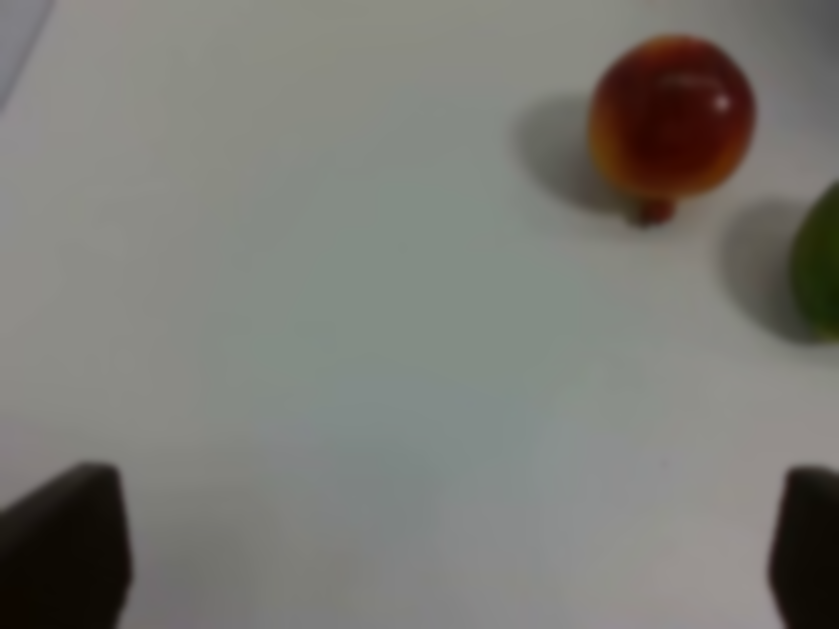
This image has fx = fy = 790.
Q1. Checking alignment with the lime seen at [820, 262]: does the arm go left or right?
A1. right

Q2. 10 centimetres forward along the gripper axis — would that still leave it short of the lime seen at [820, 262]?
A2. yes

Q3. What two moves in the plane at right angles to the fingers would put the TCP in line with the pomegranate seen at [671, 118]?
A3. right by 11.2 centimetres, up by 1.6 centimetres

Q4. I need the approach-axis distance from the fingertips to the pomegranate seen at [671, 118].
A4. 27.5 centimetres

